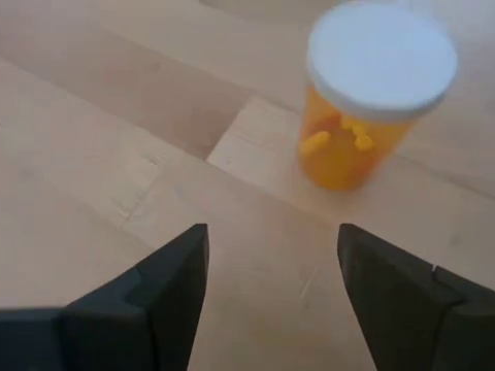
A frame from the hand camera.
### Relative to the hand, does the pill bottle at (383, 55) fall on the left or right?
right

### How far in front of the end effector tip, along its axis, is the pill bottle at (383, 55) in millimeters?
15 mm or so.

